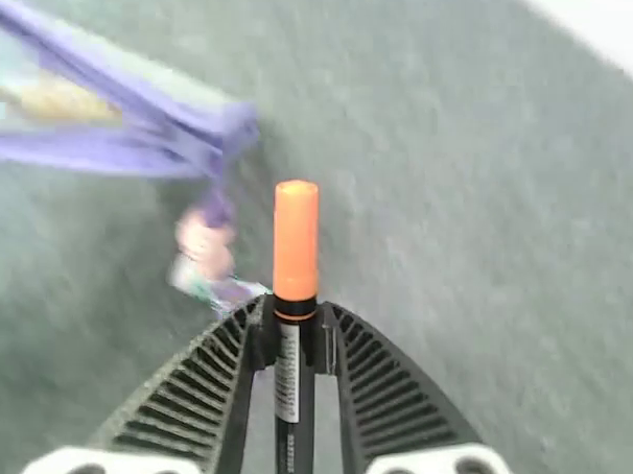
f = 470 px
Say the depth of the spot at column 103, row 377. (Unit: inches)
The camera is 10.2 inches from the spot at column 103, row 377.
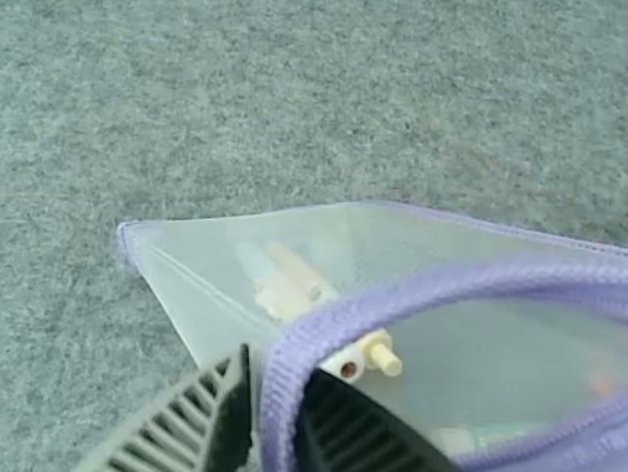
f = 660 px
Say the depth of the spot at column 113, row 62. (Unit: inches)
The camera is 13.6 inches from the spot at column 113, row 62.
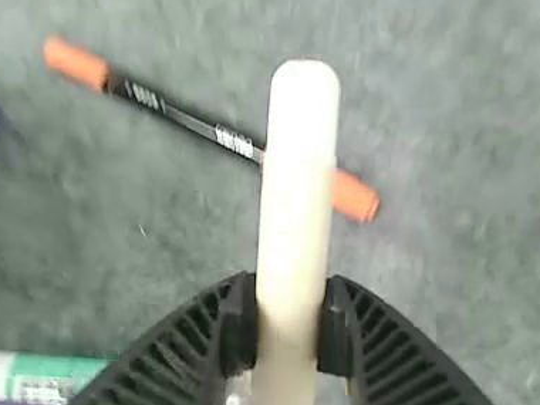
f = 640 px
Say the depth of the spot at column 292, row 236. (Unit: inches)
The camera is 4.7 inches from the spot at column 292, row 236.
